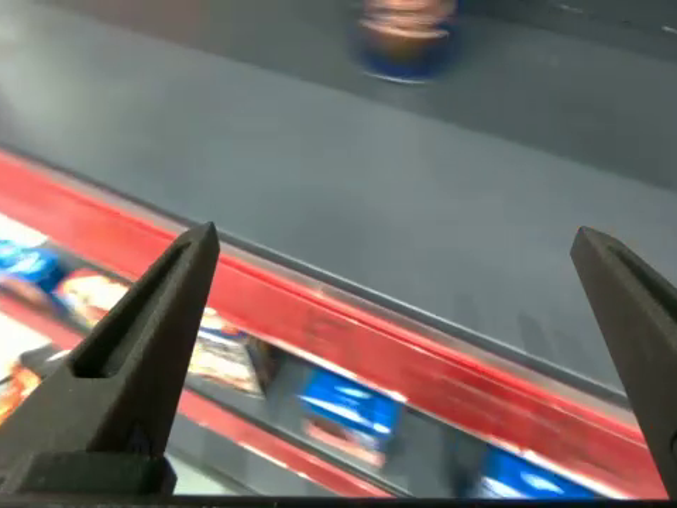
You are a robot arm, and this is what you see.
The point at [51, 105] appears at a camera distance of 0.324 metres.
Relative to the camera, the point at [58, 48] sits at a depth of 0.363 metres.
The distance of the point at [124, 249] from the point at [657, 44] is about 0.426 metres.
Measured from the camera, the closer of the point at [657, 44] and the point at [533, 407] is the point at [533, 407].
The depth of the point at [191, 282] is 0.106 metres.
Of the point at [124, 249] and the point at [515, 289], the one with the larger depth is the point at [124, 249].
